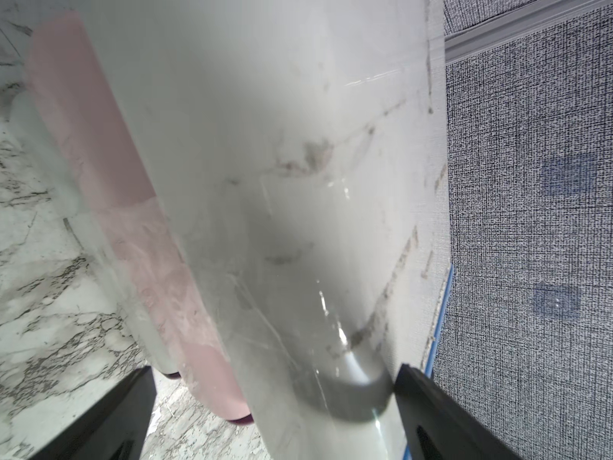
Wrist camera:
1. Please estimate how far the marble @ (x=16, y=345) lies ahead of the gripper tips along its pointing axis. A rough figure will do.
around 0.07 metres
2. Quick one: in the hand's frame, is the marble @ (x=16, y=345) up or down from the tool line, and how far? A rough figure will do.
down: 0.06 metres
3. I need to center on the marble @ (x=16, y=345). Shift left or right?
left
